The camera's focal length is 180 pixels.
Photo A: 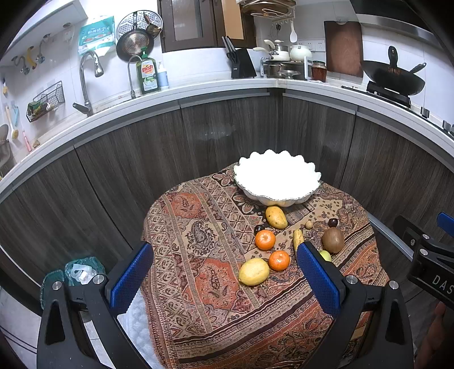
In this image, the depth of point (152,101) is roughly 0.464 m.
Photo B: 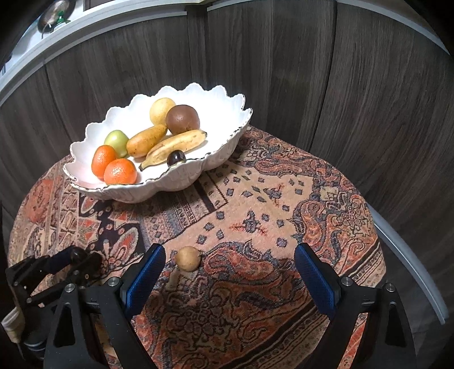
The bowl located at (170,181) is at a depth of 0.150 m.
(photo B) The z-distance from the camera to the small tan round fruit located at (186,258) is 0.139 m.
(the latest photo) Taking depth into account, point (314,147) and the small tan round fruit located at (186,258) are 0.292 m apart.
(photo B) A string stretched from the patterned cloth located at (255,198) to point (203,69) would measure 0.473 m.
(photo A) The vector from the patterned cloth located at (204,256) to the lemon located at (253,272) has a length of 0.135 m.
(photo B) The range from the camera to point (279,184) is 0.212 m.
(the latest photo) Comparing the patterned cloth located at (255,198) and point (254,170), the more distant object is point (254,170).
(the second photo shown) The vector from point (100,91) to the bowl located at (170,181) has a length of 0.402 m.
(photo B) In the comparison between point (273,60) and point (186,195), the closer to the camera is point (186,195).
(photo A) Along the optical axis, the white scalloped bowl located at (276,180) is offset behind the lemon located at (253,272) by 0.293 m.
